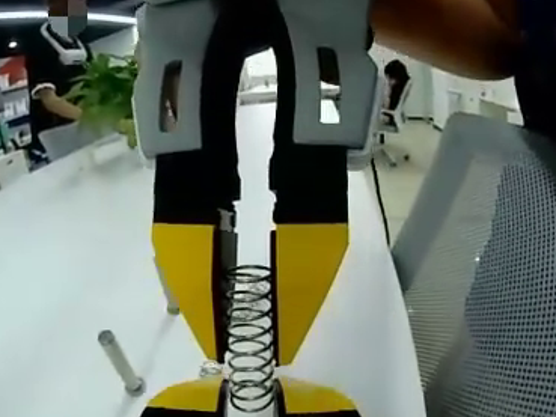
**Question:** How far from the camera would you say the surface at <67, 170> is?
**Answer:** About 35 inches

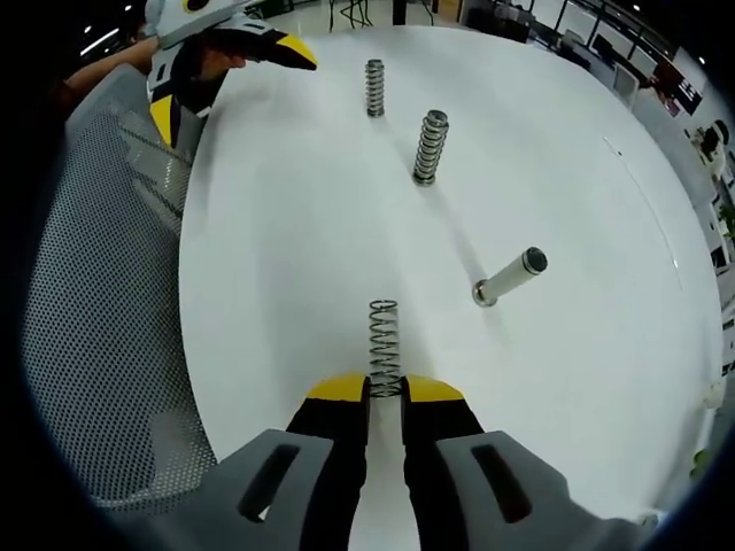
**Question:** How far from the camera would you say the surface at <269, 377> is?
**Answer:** About 5 inches

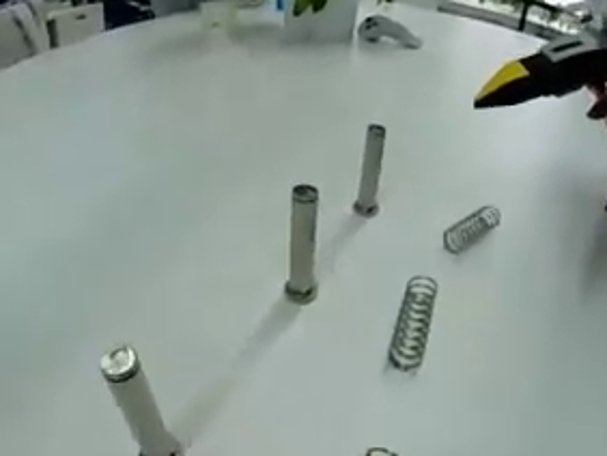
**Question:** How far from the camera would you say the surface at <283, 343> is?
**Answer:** About 8 inches

